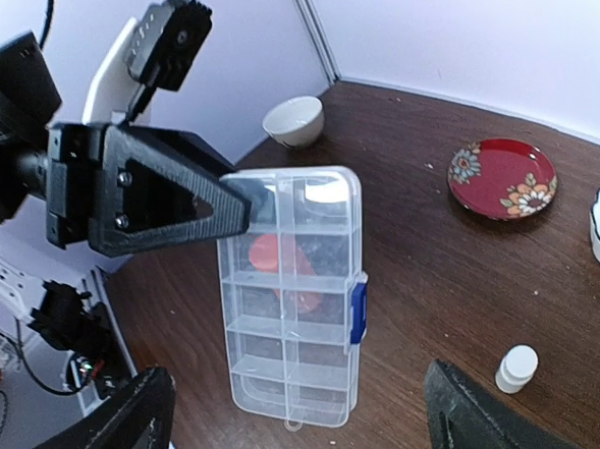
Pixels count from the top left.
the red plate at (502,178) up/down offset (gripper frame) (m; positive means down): 0.05
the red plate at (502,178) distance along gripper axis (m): 0.33
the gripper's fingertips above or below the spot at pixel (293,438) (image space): above
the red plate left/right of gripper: right
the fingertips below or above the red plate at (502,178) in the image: below
